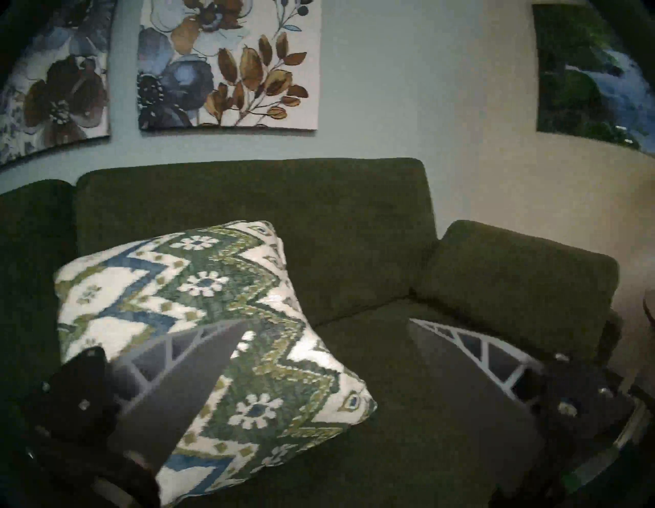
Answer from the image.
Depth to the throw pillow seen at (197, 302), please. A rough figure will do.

29cm

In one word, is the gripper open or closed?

Open

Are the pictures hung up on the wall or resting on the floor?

The pictures are hung up on the wall.

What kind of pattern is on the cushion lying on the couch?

It has zigzag bands and small flower shapes in green, blue and white.

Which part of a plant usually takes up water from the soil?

The roots

